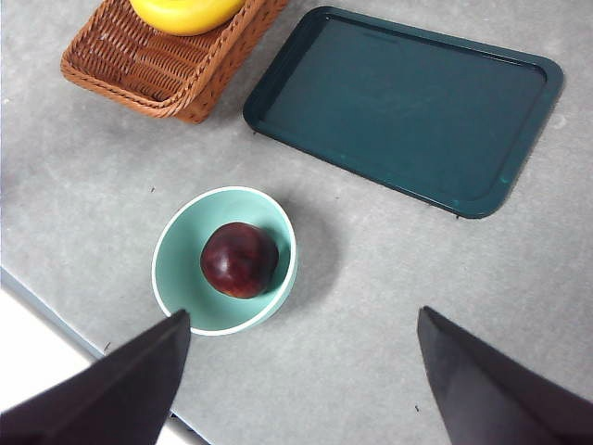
Input: to point at the dark tray located at column 433, row 115 how must the gripper move in left right and up down
[cm] Answer in JSON. Use signs: + is left and down.
Output: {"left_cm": -11.7, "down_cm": -2.4}
Input: Tell me how much farther the gripper must advance to line up with the teal bowl located at column 180, row 285. [cm] Answer in JSON.
Output: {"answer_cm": 20.5}
Input: L/R offset to the teal bowl located at column 180, row 285 from the tips, in cm? Answer in JSON. Use signs: + is left.
Output: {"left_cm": 10.5}
Input: How far to the side of the end effector does the dark maroon plum located at column 239, row 254 lie, in cm? Answer in JSON. Use signs: + is left.
Output: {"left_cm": 5.0}
Input: How far does the arm still need to advance before the fingertips are even with the dark maroon plum located at column 239, row 254, in cm? Answer in JSON.
Output: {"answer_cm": 18.7}
Input: Along the gripper's axis, how far is the dark tray located at column 433, row 115 ahead of the jaws, in cm? Answer in JSON.
Output: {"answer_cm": 28.5}
